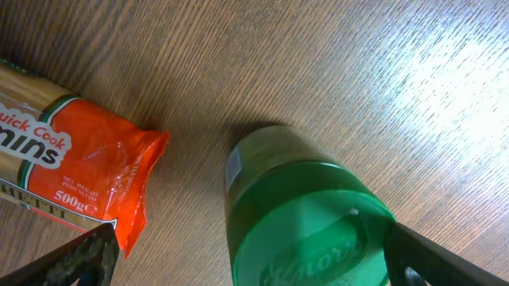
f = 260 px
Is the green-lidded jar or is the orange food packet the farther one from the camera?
the orange food packet
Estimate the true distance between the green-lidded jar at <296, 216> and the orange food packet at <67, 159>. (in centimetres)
12.6cm
